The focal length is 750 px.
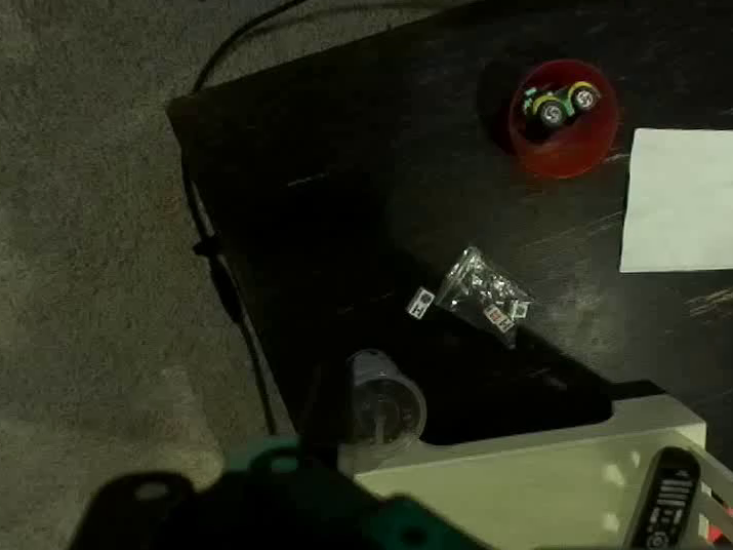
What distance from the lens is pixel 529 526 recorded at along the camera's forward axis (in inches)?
33.67

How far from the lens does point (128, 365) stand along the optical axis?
128.7 centimetres

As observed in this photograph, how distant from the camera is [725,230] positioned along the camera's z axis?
87.2 centimetres

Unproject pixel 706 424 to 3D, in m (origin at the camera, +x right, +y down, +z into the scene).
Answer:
(0.403, 0.177, 0.860)

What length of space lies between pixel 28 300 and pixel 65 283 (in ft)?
0.209

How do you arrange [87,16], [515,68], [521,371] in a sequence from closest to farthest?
[515,68]
[521,371]
[87,16]

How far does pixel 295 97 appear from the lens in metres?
0.792

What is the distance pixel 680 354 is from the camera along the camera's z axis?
908 mm

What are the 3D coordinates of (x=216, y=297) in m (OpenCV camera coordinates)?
(-0.248, 0.038, 1.276)

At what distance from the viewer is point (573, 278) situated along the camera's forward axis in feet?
2.851

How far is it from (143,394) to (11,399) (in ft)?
0.681

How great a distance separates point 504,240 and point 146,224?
2.108 ft

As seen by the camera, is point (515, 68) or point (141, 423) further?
point (141, 423)

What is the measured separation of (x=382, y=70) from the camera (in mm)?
793

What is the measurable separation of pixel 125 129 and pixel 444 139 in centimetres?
60.3

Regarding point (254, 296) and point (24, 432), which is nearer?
point (254, 296)

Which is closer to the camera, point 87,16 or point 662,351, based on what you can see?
point 662,351

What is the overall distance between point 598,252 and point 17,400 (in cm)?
97.4

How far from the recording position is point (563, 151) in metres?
0.812

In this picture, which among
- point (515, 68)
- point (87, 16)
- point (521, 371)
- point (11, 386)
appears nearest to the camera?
point (515, 68)

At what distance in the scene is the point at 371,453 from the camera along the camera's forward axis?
73.5 centimetres

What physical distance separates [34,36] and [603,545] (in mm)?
1065

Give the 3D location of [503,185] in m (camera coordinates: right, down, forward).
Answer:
(0.154, -0.100, 0.834)
